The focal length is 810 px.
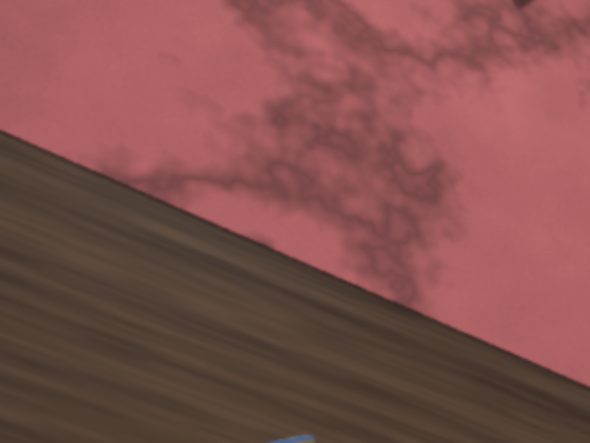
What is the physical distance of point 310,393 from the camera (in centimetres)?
17.5

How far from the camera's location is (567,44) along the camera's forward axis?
25.7cm

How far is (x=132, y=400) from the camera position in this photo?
0.165 m

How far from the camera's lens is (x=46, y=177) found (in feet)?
0.606

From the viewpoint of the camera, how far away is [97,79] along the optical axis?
200 mm

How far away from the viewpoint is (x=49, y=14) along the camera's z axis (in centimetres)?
20.6

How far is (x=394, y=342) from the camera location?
18.7 centimetres
